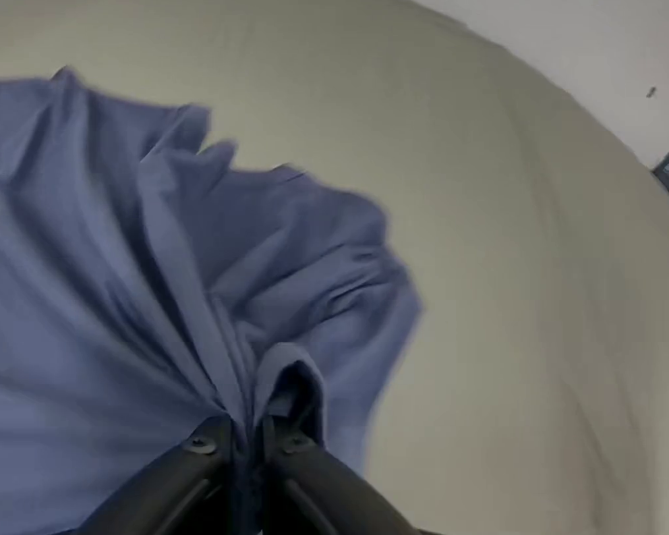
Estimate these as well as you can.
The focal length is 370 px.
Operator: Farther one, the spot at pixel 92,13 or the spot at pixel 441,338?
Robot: The spot at pixel 92,13 is further.
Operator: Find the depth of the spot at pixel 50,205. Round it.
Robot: Around 16 cm.
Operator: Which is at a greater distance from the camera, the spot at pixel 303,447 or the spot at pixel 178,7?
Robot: The spot at pixel 178,7 is further away.
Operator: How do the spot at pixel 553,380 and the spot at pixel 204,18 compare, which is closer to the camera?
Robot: I'd say the spot at pixel 553,380.
